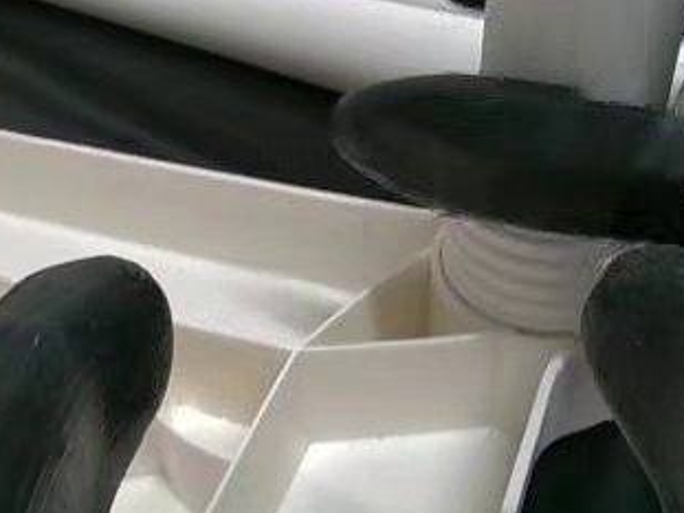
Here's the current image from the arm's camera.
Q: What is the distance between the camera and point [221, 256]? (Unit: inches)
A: Close to 9.5 in.
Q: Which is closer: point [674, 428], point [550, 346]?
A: Should be point [674, 428].
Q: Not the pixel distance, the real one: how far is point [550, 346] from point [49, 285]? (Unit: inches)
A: 4.5 in or so.
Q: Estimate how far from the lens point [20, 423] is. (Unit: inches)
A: Estimated at 2.6 in.
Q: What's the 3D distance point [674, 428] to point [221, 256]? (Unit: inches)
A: The distance is about 6.7 in.
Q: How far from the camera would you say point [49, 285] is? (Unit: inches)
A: Its depth is about 3.5 in.
